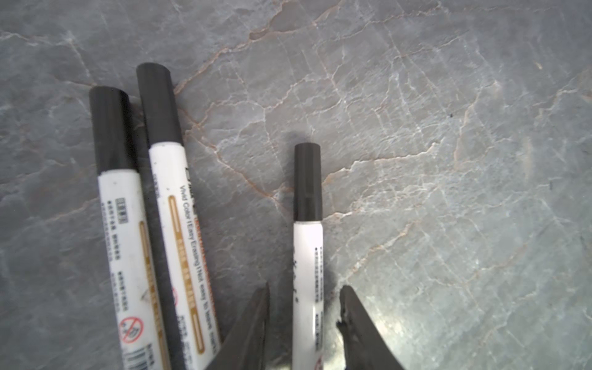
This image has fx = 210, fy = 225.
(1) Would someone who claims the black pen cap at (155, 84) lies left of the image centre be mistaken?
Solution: no
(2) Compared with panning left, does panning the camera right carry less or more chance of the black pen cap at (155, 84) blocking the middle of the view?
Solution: less
